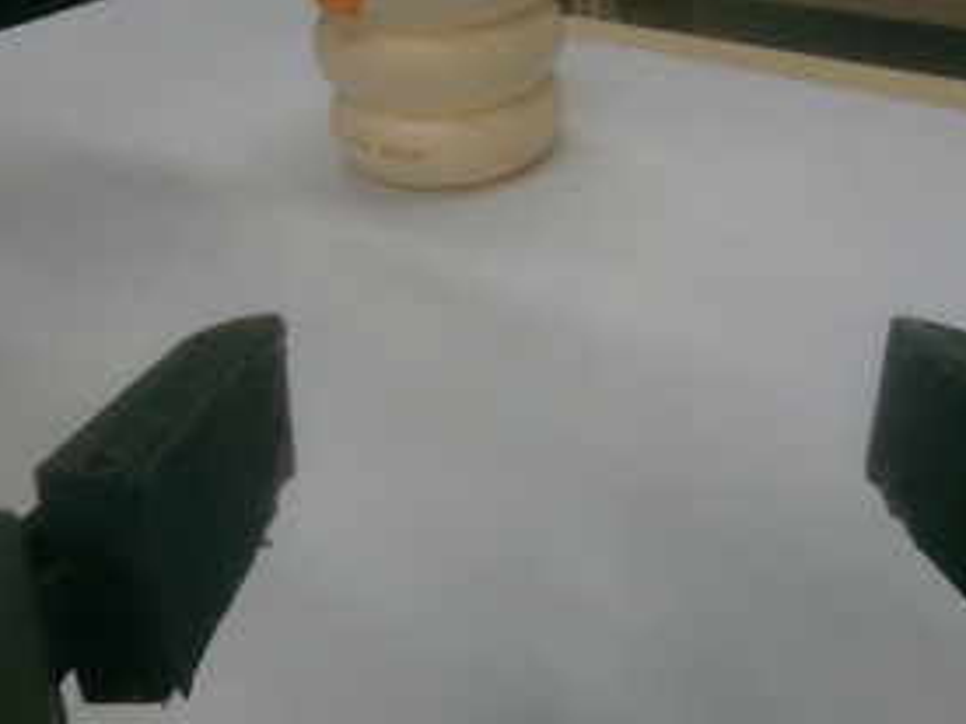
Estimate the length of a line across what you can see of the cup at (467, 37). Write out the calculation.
Real span ≈ 9.7 cm
Endpoints: (312, 43), (561, 34)
Span in pixels = sqrt((561 - 312)^2 + (43 - 34)^2) = 249 px
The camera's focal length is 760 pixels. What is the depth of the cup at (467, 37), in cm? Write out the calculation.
Distance from the camera = focal length * real span / span in pixels = 760 * 9.7 / 249 = 29.6 cm
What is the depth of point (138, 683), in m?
0.066
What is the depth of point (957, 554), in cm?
8.2
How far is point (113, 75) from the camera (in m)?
0.436
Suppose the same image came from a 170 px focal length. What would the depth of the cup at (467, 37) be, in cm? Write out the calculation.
Distance from the camera = focal length * real span / span in pixels = 170 * 9.7 / 249 = 6.6 cm
